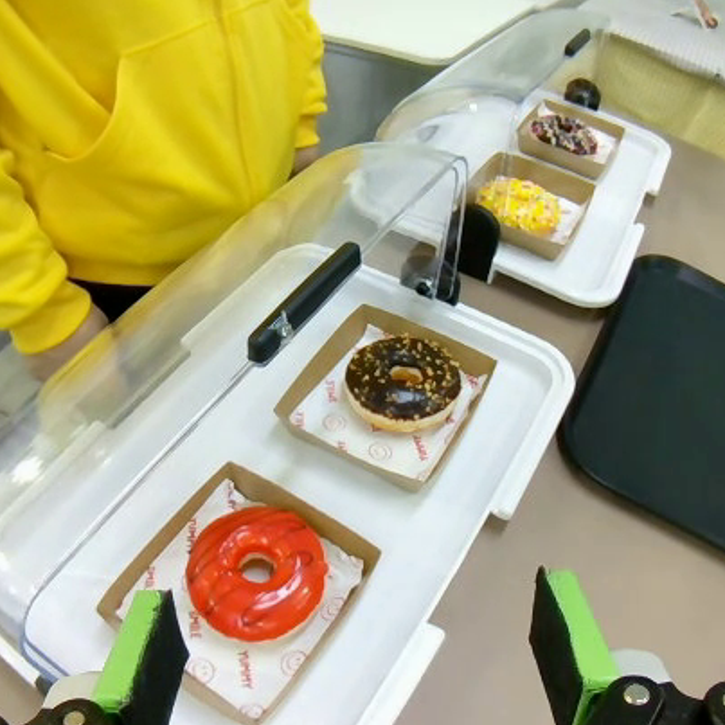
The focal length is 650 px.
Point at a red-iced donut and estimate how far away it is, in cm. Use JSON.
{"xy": [247, 608], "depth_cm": 38.4}
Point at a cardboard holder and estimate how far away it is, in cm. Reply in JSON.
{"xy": [475, 362], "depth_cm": 53.9}
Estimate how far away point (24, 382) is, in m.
1.727
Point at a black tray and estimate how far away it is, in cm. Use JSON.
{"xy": [695, 416], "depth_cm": 52.8}
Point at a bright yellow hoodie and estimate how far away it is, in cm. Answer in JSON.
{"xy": [76, 117], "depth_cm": 47.4}
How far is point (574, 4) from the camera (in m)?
1.371
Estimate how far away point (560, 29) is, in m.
0.613
